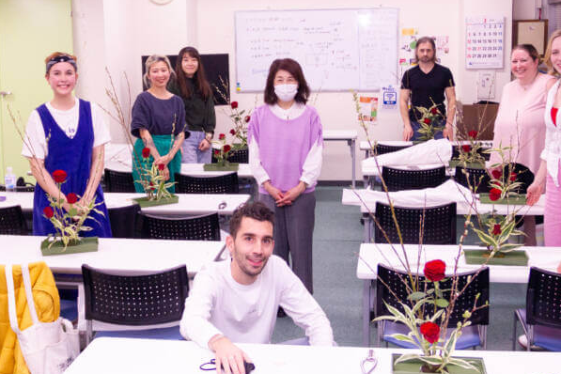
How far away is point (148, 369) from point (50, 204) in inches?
69.7

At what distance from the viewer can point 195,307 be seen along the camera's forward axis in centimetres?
238

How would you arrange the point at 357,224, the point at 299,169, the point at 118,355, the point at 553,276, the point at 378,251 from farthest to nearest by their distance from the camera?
the point at 357,224, the point at 299,169, the point at 378,251, the point at 553,276, the point at 118,355

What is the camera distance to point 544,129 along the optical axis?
4728 mm

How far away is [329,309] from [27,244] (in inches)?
76.0

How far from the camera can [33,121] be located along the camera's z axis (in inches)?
141

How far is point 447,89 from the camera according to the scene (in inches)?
251

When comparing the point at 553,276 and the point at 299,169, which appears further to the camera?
the point at 299,169

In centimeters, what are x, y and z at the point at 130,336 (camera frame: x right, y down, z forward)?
(-69, 68, 319)

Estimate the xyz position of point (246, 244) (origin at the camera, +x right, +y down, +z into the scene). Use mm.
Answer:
(-118, 200, 2416)

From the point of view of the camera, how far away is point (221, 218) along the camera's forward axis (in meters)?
4.76

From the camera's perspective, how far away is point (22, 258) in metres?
3.30

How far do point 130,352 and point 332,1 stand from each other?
21.3 ft

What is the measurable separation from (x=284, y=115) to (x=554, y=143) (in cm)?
146

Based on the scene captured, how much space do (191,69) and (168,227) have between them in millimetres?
2020

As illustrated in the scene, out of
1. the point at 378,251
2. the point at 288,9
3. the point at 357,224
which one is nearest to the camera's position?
the point at 378,251

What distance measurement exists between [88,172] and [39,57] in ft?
12.2

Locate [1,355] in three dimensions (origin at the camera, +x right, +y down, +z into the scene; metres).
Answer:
(-1.17, 0.70, 2.92)

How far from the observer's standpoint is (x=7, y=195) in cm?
468

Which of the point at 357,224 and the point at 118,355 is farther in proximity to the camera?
the point at 357,224

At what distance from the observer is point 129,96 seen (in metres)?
7.54

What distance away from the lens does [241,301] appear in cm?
253

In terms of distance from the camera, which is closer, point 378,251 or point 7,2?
point 378,251
